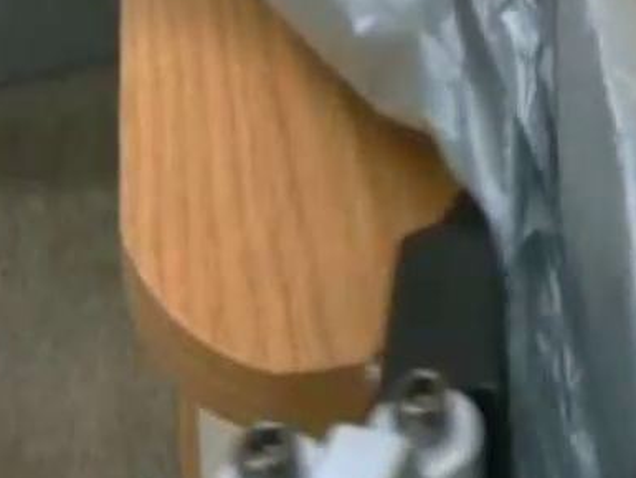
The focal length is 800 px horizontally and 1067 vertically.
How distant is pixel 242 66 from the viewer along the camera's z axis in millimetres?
147

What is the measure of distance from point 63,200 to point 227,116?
0.593 metres

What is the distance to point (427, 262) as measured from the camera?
11.0cm

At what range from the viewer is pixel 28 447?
59.9 cm

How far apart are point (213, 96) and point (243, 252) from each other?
0.027 m

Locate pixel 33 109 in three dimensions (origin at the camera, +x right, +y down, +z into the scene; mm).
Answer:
(-233, -84, 736)

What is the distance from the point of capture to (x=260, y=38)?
15.1 centimetres

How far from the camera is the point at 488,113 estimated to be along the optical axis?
118 millimetres

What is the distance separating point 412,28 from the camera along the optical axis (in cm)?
12.5

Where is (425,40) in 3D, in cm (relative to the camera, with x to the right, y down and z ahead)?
(1.7, -2.3, 12.4)

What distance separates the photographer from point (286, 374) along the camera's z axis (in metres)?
0.115

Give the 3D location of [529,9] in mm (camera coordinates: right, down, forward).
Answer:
(32, -26, 115)

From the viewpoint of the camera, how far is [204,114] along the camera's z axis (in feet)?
0.457

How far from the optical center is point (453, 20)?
0.403ft
